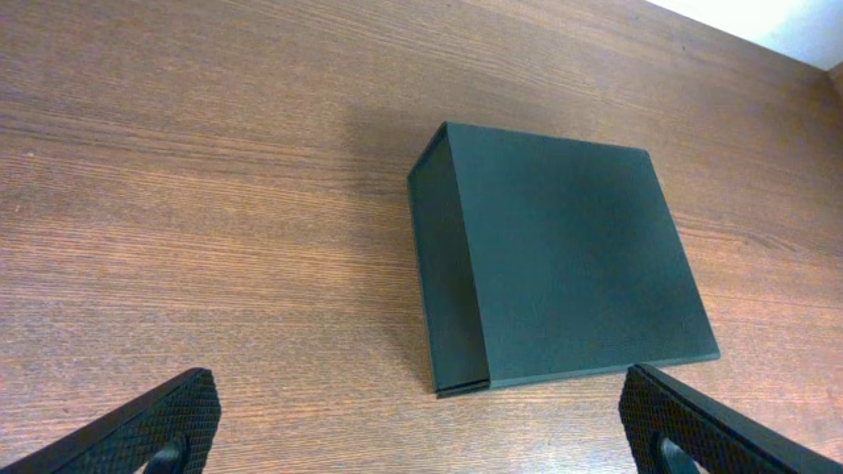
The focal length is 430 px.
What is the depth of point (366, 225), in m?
0.341
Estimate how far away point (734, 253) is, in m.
0.513
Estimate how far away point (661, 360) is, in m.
0.295
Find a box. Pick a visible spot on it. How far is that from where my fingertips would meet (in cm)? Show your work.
Where the fingertips would meet: at (418, 389), depth ≈ 9.5 cm
Box: at (560, 294), depth ≈ 28.2 cm
Forward = object depth - fingertip depth = 28.2 - 9.5 = 18.7 cm
Right of the fingertips ≈ 9.2 cm
Down from the fingertips ≈ 0.3 cm
Total distance = √(forward² + right² + down²) = √(18.7² + 9.2² + 0.3²) = 20.8 cm
